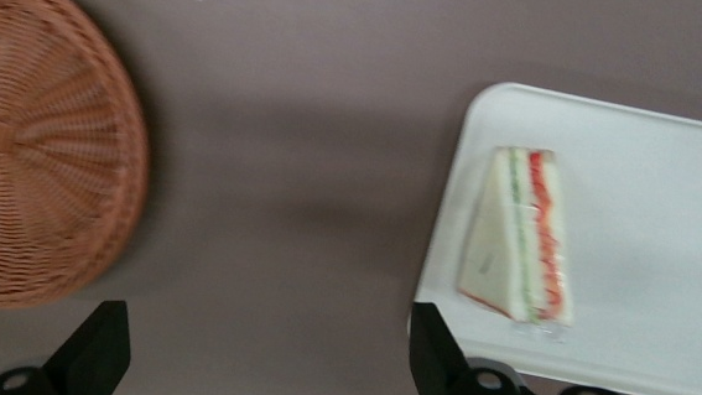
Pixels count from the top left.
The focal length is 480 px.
Measure longest side of the sandwich. Reply in plain English.
Answer: Based on the photo, the length of the sandwich is estimated at 5.5in.
What distance is there between the cream tray at column 639, row 211 and the sandwich at column 520, row 238? Reply in plain English.
Answer: The direct distance between the cream tray and the sandwich works out to 5.4in.
Does the sandwich fit in 6in of space side to side?
Answer: Yep
